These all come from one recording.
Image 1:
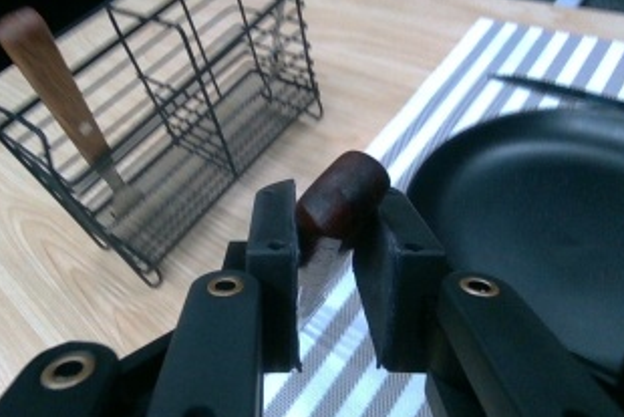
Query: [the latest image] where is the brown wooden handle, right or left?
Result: left
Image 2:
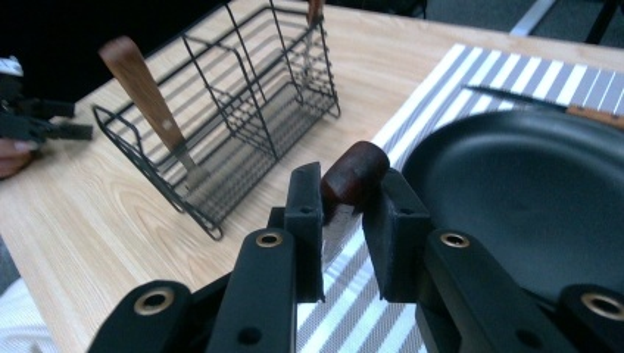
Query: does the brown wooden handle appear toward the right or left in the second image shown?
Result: left
